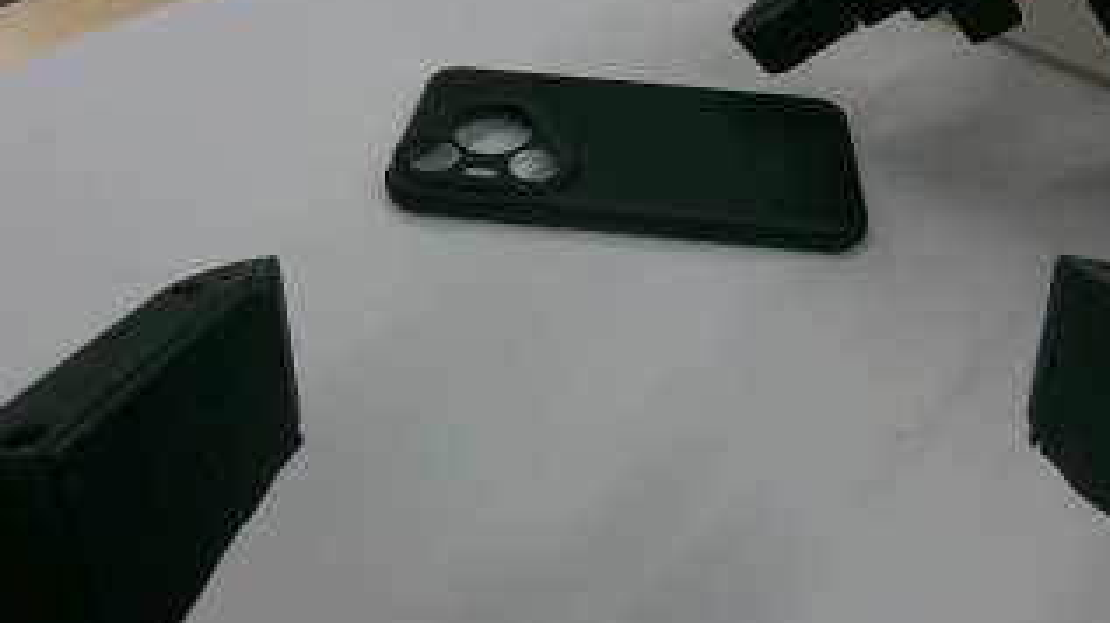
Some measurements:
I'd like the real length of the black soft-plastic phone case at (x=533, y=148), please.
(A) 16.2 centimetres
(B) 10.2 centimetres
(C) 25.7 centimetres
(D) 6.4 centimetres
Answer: A
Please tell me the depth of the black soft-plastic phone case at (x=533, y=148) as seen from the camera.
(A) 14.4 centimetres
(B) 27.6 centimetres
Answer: B
